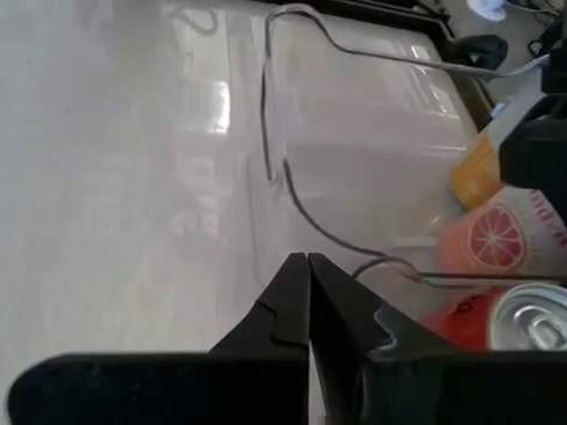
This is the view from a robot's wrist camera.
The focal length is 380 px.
- Quick one: depth of the spot at [266, 316]? Answer in a sentence.
- The spot at [266, 316] lies at roughly 6.9 centimetres from the camera.
- Tell me which of the spot at [564, 165] and the soda can @ [496, 241] is more distant from the lens. Answer in a sentence.
- Between the soda can @ [496, 241] and the spot at [564, 165], the one that lies farther from the camera is the soda can @ [496, 241].
- In this image, is the spot at [208, 338] over 33 centimetres away from the camera? Answer yes or no.
- no
- Taking depth into account, what's the distance between the spot at [491, 99] and the soda can @ [496, 241]? Answer in a sentence.
- distance from the spot at [491, 99] to the soda can @ [496, 241] is roughly 25.7 centimetres
- Depth reading at the spot at [491, 99]? Tell me briefly.
- The depth at the spot at [491, 99] is 42.4 centimetres.
- From the camera's viewpoint, is the spot at [203, 278] closer in than the spot at [488, 315]? Answer yes or no.
- no
- So how far away from us is the spot at [24, 143] in this picture? Tell me briefly.
- The spot at [24, 143] sits 25.5 centimetres from the camera.
